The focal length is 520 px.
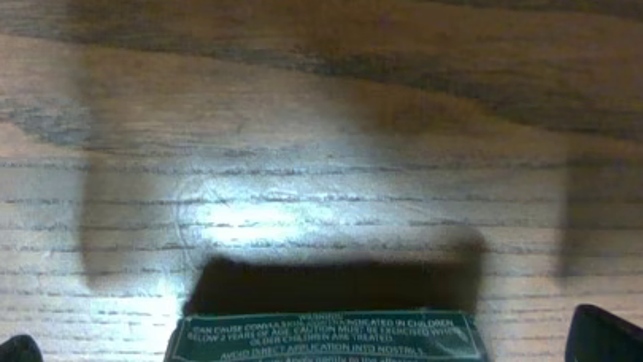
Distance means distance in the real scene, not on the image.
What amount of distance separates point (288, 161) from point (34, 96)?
0.05 m

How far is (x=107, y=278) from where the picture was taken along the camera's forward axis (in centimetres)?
10.9

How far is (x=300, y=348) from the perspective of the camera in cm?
9.7

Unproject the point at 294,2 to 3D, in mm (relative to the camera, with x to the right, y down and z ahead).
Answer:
(-5, -31, 88)

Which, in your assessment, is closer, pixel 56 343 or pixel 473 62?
pixel 473 62

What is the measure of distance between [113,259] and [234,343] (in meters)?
0.03

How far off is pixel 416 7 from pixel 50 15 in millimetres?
65

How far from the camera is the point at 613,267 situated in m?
0.11

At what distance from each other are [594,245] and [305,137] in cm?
6.2

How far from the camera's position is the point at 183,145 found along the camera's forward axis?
0.10 m

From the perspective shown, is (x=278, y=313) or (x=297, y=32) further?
(x=278, y=313)

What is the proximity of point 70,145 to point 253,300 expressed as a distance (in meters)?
0.05

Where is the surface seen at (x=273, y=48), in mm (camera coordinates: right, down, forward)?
(-9, -24, 91)

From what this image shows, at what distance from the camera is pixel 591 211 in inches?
4.09

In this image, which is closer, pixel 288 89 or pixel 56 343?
pixel 288 89

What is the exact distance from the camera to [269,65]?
0.09 m

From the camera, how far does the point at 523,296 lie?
11.1cm

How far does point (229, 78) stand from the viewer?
0.305ft

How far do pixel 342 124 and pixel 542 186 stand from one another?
0.04m

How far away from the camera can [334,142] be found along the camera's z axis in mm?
98

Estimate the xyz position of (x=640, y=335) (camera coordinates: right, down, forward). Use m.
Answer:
(0.050, 0.024, 0.083)
